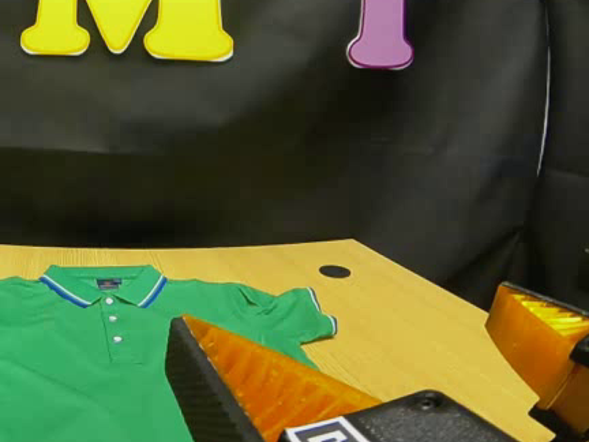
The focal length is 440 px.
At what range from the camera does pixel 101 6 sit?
496mm

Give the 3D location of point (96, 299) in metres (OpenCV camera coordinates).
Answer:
(-0.215, 0.108, 0.458)

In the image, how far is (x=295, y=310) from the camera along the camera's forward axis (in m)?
0.526

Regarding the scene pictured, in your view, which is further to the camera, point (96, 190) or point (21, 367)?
point (96, 190)

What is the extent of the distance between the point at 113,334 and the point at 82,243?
27.6 centimetres

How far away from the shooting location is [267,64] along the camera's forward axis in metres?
0.631

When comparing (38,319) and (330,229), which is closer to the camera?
(38,319)

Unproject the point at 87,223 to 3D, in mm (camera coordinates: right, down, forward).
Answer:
(-310, 9, 610)

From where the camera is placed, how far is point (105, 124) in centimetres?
55.9

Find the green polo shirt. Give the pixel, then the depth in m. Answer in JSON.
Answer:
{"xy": [66, 423], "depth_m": 0.287}

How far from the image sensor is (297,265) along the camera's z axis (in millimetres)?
677

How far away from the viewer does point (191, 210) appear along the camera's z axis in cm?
67.7

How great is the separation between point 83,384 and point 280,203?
477 mm

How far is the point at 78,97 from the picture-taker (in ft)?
1.734

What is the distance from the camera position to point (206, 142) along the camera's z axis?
63.8 cm

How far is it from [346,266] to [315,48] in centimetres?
38.2

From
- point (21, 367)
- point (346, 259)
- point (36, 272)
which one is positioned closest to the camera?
point (21, 367)

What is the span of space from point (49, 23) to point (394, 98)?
0.612m
